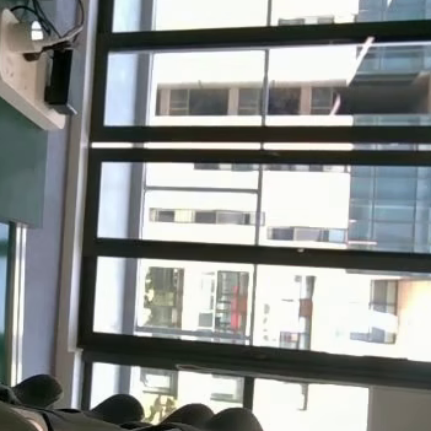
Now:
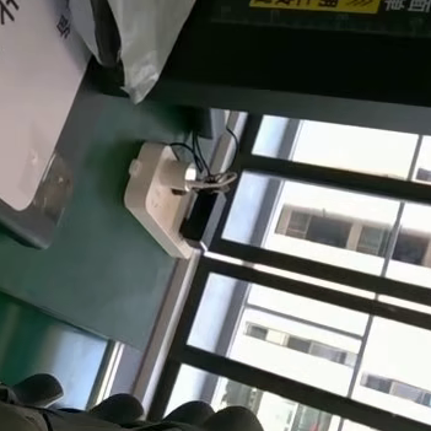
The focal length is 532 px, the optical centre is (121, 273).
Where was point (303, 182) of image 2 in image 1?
[170, 50]
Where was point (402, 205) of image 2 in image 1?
[266, 53]
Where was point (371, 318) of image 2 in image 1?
[261, 169]
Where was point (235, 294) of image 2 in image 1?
[132, 179]
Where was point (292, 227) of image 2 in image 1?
[174, 106]
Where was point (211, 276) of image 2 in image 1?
[104, 166]
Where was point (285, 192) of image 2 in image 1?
[156, 66]
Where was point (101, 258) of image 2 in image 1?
out of view
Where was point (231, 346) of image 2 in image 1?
[141, 231]
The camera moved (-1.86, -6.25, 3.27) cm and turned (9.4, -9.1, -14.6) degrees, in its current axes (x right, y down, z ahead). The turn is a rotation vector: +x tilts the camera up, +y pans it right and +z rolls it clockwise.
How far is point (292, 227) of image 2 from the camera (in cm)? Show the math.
In image 1: (174, 106)
Lens distortion: small
Without the rotation = (174, 106) rotated by (-9.4, 9.1, 14.6) degrees = (287, 222)
Disparity in x = 287 - 292 = -5 px, too small to triangulate
Depth: about 306.3 cm
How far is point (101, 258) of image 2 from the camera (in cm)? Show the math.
In image 1: out of view, so can't triangulate
Depth: about 62.0 cm
